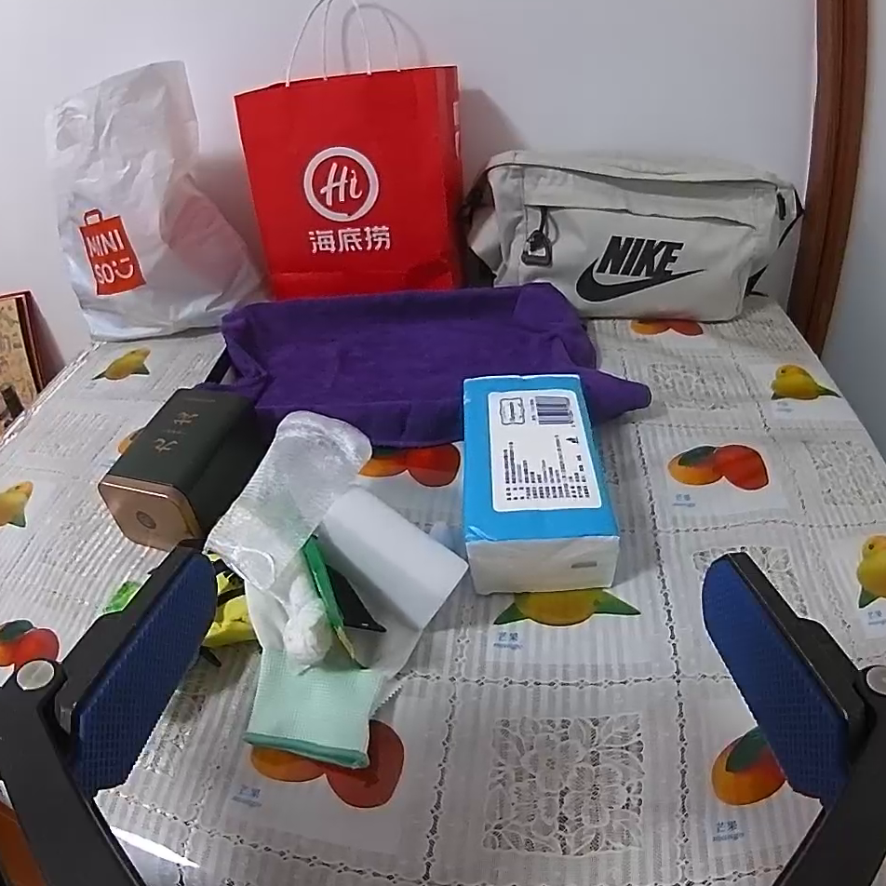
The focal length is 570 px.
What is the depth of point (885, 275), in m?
0.56
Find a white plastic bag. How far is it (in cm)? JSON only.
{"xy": [156, 261], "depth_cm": 56.6}
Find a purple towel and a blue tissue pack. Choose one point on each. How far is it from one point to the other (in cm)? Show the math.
Purple towel: at (383, 363), depth ≈ 56.7 cm
Blue tissue pack: at (539, 514), depth ≈ 32.3 cm
Offset across the image ≈ 15.6 cm
Depth offset = 56.7 − 32.3 = 24.4 cm
Total distance = √(offset across the image² + depth offset²) = √(15.6² + 24.4²) = 29.0 cm
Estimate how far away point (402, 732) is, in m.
0.27
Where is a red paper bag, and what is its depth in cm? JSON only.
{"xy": [353, 161], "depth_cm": 57.4}
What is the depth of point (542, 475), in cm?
34.8
